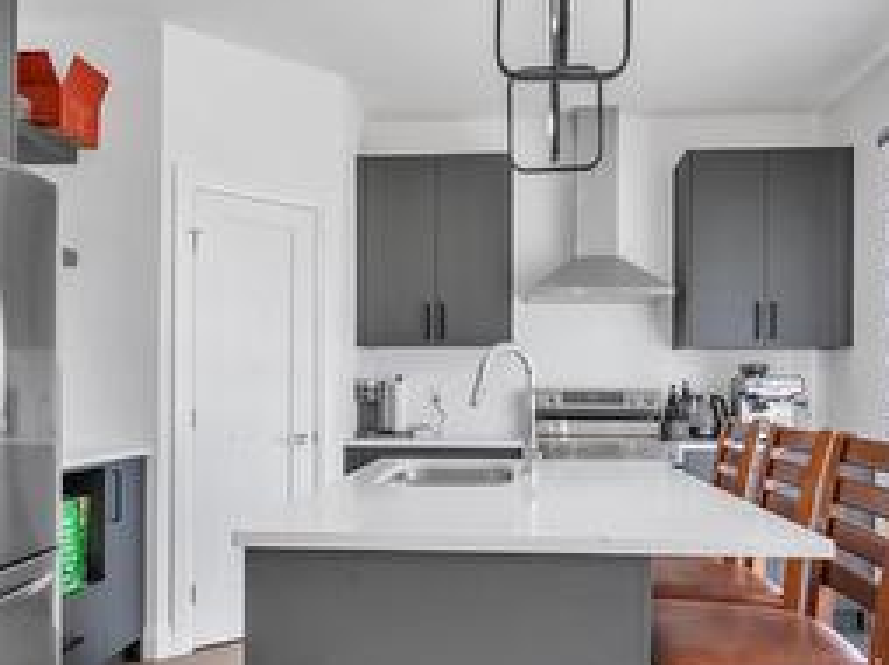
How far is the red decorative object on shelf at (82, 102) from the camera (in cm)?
322.3
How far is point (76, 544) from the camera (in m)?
3.184
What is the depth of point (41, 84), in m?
3.061
